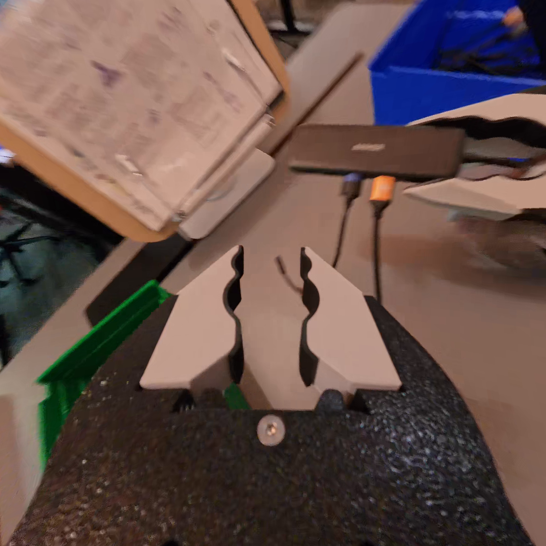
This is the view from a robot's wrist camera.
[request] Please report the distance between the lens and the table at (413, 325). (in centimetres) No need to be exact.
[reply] 28 cm
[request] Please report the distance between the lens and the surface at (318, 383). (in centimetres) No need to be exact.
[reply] 7 cm
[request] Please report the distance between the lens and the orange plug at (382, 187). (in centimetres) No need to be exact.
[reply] 16 cm
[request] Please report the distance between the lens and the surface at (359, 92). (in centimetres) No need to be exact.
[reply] 44 cm
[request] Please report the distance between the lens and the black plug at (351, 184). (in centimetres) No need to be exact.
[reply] 17 cm
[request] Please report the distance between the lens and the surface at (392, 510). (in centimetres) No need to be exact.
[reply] 4 cm
